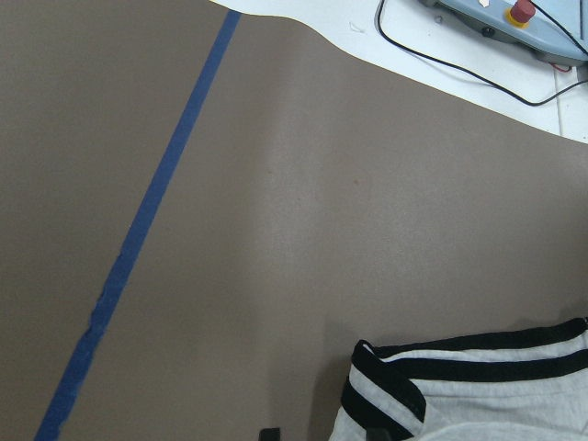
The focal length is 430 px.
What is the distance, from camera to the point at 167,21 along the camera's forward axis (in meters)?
0.318

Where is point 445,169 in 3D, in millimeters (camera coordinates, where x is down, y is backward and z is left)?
(-41, -329, -116)

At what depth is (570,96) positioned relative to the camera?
23.20 inches

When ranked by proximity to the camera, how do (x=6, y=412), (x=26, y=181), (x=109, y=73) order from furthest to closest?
(x=109, y=73) → (x=26, y=181) → (x=6, y=412)

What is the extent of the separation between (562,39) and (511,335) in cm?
50.1

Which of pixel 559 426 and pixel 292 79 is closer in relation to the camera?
pixel 559 426

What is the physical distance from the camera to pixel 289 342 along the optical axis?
243mm

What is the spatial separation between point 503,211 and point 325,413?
204 mm

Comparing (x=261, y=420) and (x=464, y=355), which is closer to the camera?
(x=261, y=420)

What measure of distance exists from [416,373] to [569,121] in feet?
1.586

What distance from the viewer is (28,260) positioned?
226 millimetres

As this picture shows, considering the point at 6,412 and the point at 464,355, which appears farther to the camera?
the point at 464,355

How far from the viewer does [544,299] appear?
11.89 inches

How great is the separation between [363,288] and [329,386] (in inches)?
2.47

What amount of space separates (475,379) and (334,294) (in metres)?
0.100

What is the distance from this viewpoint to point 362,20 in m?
0.543

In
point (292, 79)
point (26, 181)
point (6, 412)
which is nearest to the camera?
point (6, 412)

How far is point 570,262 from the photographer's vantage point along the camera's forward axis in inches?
12.70

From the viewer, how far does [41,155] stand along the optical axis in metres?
0.251

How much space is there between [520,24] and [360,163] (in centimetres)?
42.6

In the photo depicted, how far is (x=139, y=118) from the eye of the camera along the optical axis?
278 millimetres

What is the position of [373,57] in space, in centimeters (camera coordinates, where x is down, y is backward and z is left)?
(-20.2, -52.1, -9.6)

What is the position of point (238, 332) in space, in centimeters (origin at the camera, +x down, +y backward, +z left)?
(6.1, -23.8, 3.1)
